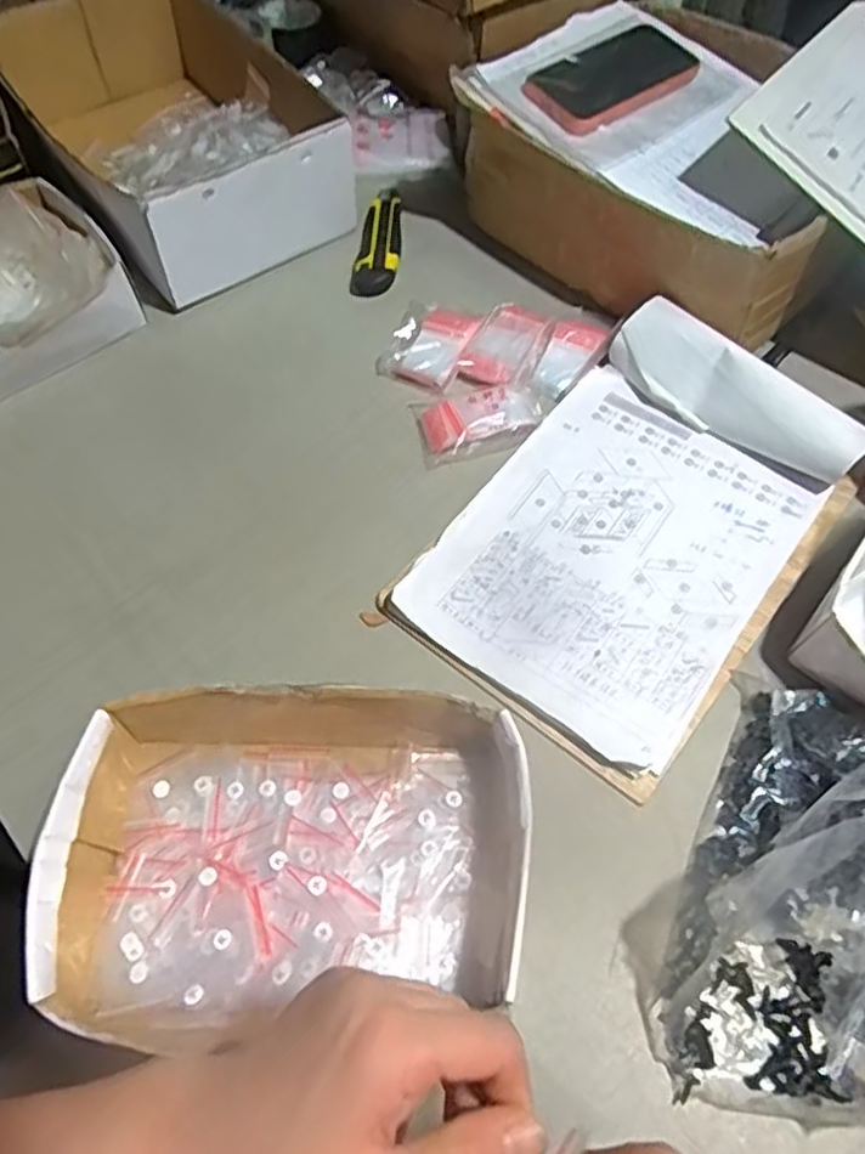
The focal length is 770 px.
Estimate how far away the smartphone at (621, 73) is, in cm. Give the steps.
Edges: (542, 112), (685, 47)
True size across the view: about 13.6 cm
Size in pixels = sqrt((685 - 542)^2 + (112 - 47)^2) = 157 px
Depth = focal length * true size / size in pixels = 770 * 13.6 / 157 = 66.7 cm
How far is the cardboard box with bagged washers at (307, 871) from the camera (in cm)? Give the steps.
Edges: (27, 877), (527, 877)
True size across the view: about 28.5 cm
Size in pixels = 527 - 27 = 500 px
Depth = focal length * true size / size in pixels = 770 * 28.5 / 500 = 43.9 cm
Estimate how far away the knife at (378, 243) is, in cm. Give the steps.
Edges: (394, 188), (366, 299)
True size across the view: about 10.9 cm
Size in pixels = sqrt((394 - 366)^2 + (299 - 188)^2) = 114 px
Depth = focal length * true size / size in pixels = 770 * 10.9 / 114 = 73.6 cm
